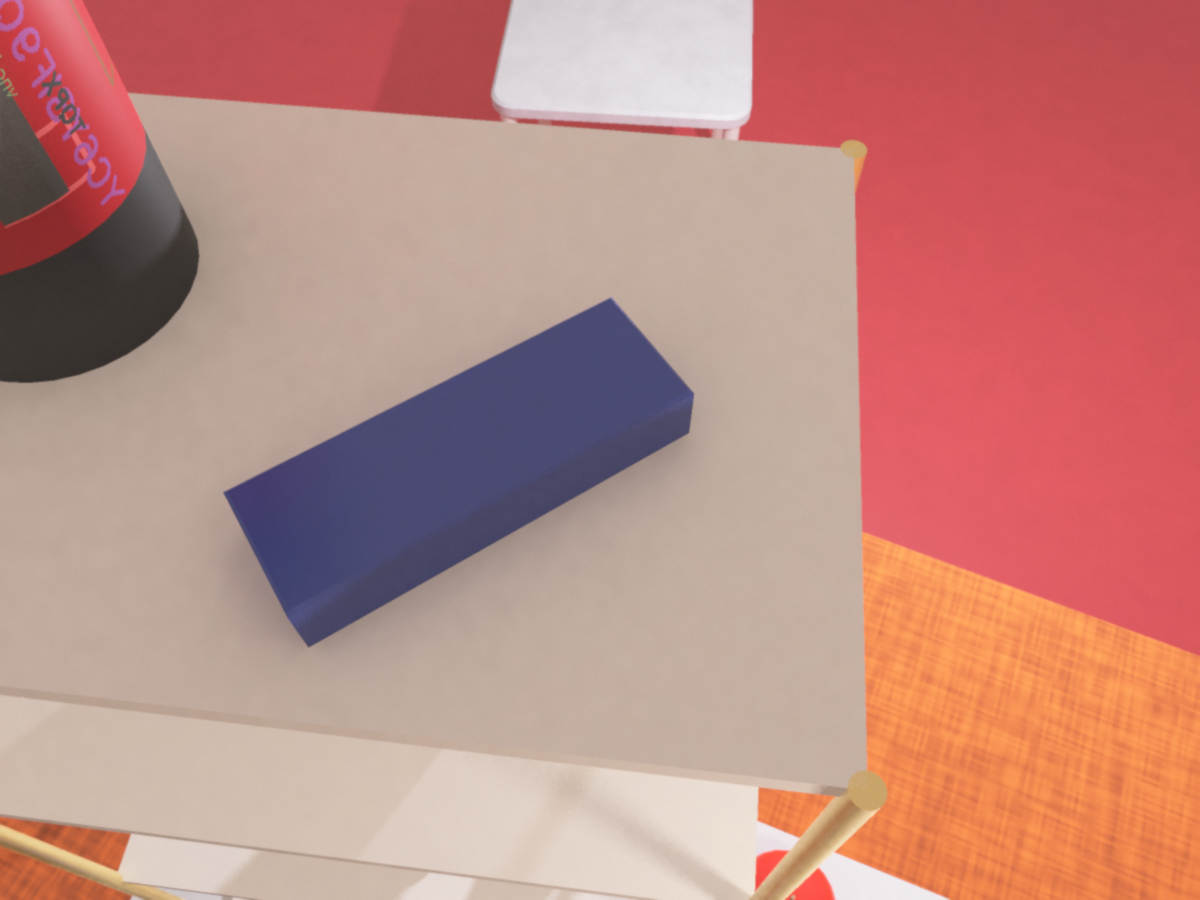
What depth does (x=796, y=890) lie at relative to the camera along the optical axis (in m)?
0.667

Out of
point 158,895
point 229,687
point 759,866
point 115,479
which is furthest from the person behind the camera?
point 759,866

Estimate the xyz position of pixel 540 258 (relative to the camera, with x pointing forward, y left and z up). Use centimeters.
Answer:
(28.9, 1.7, 5.6)

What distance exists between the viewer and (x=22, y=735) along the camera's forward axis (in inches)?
15.97

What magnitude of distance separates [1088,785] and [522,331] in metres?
0.700

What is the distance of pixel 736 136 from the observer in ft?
5.515

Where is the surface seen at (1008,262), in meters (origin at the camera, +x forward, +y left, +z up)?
(2.078, -0.856, 0.393)

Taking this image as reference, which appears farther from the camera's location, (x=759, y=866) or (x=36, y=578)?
(x=759, y=866)

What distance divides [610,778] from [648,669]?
191mm

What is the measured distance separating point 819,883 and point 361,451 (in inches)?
22.50

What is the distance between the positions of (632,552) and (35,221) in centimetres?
15.8

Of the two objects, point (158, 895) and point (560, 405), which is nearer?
point (560, 405)

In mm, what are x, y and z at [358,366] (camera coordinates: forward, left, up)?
(268, 65, 23)

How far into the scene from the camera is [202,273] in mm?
287

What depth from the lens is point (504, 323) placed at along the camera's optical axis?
0.906 ft

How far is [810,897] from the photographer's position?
2.186ft

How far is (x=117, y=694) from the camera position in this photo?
0.221 m

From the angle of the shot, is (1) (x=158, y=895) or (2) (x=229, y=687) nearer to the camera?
(2) (x=229, y=687)

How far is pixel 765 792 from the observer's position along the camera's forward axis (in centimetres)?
76.7

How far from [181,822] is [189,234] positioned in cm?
23.6

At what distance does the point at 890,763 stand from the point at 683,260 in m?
0.610

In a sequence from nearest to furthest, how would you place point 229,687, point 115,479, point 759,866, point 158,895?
point 229,687, point 115,479, point 158,895, point 759,866

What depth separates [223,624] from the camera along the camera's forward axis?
229mm
